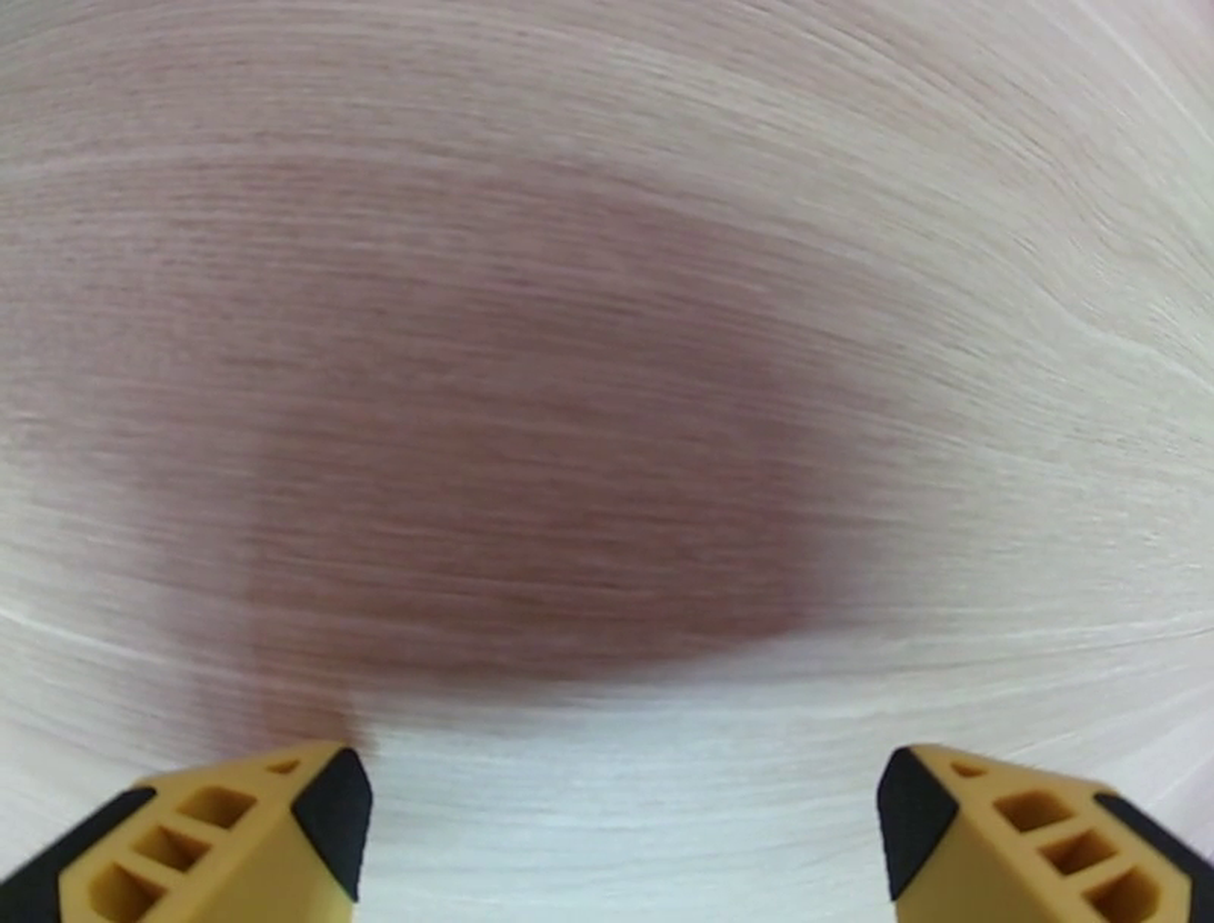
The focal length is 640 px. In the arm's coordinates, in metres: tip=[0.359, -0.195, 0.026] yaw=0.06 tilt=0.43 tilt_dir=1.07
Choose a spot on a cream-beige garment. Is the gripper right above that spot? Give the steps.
Cream-beige garment: pixel (635, 415)
Spot straight below the gripper: (605, 735)
Offset right in the picture ≈ 0.004 m
Offset up in the picture ≈ 0.056 m
Picture right, in the arm's axes = (cos(yaw), sin(yaw)) = (cos(0.06), sin(0.06)) = (0.998, 0.060)
Picture up, in the arm's axes = (-sin(yaw), cos(yaw)) = (-0.060, 0.998)
Move = offset right × picture right + offset up × picture up = 0.004 × (0.998, 0.060) + 0.056 × (-0.060, 0.998) = (0.001, 0.056) m
Target = tip + move = (0.359, -0.195) + (0.001, 0.056) = (0.360, -0.139) m
Distance to move = √(0.001² + 0.056²) = 0.056 m
Lined up (within 0.02 m)? 0.056 ≥ 0.02, so no
